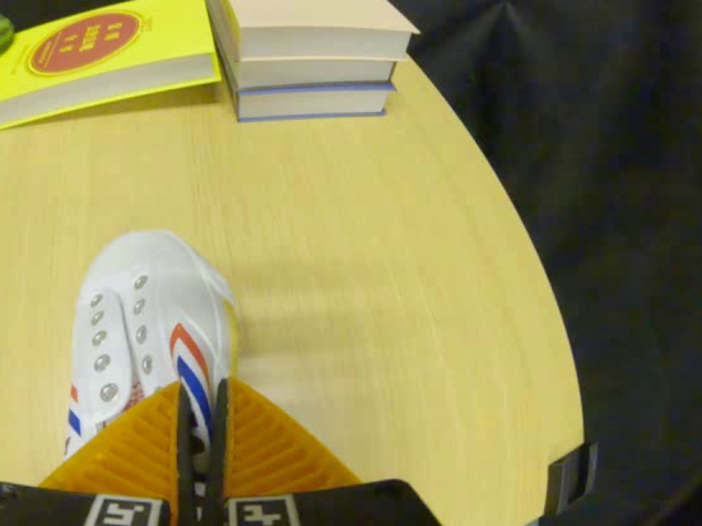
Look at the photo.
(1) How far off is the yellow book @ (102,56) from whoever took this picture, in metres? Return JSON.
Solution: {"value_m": 0.304}
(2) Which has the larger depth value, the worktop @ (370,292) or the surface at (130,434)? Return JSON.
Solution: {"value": "worktop @ (370,292)"}
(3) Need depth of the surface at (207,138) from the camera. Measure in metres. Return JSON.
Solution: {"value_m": 0.366}
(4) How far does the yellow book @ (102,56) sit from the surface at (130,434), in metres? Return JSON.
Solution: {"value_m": 0.404}
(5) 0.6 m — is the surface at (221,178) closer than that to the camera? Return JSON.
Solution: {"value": true}
